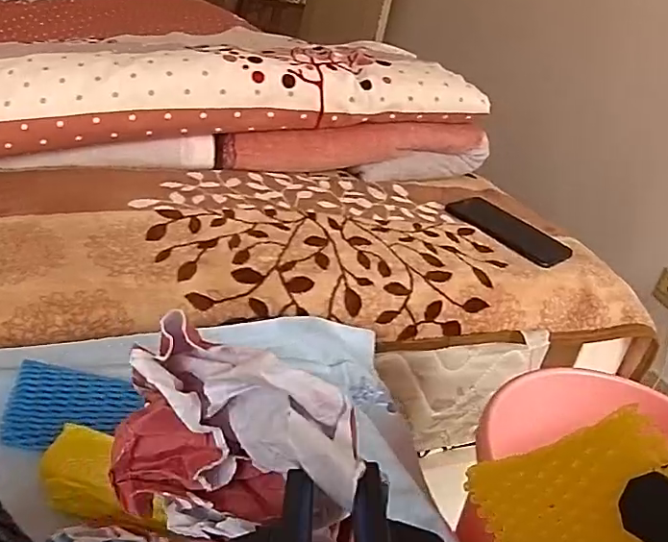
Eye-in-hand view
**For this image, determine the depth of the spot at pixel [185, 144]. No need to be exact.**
64 centimeters

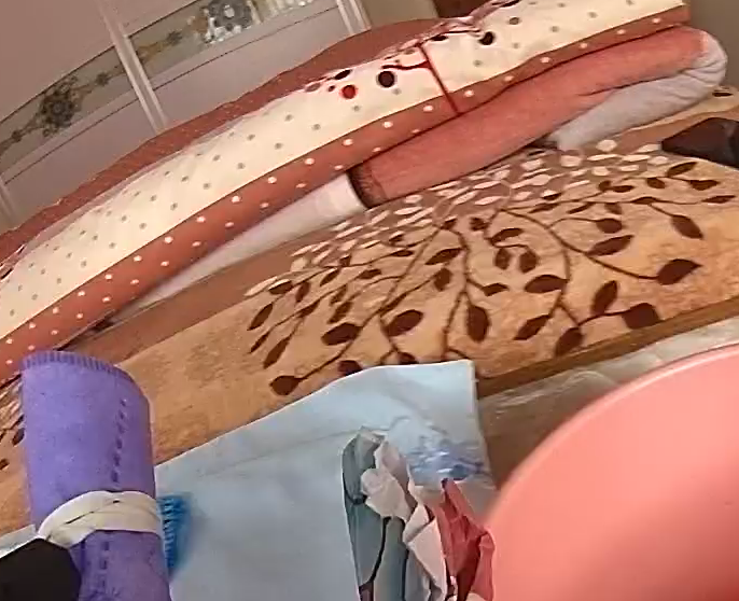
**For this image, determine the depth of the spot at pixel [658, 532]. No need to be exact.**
25 centimeters

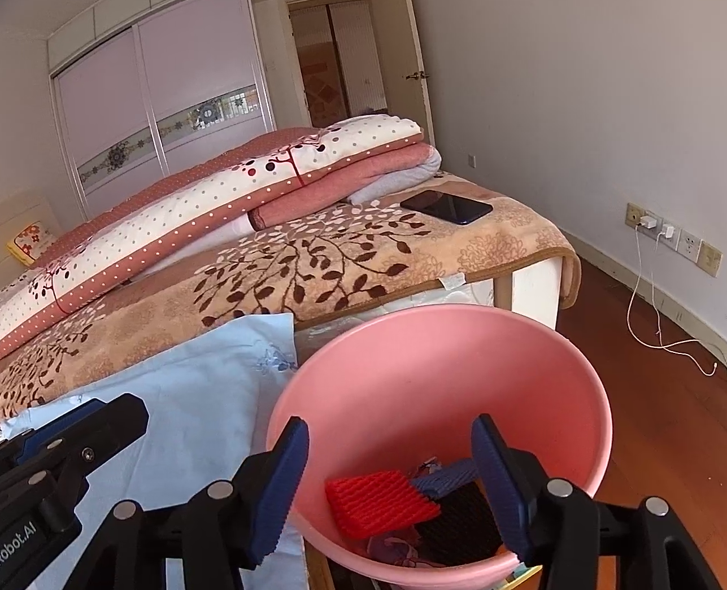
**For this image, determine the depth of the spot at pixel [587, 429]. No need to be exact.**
17 centimeters

